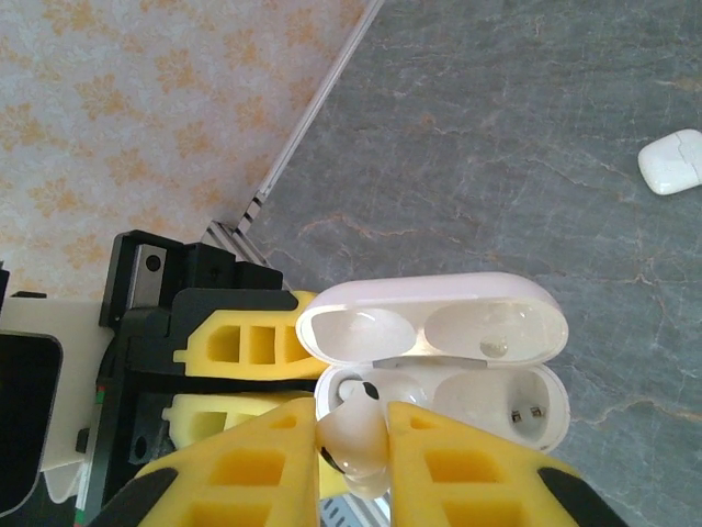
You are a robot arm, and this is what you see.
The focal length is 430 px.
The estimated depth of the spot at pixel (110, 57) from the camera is 49.5 centimeters.
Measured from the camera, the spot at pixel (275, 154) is 71.3 centimeters away.
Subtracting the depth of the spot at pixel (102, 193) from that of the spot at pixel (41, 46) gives -12.4 centimeters.
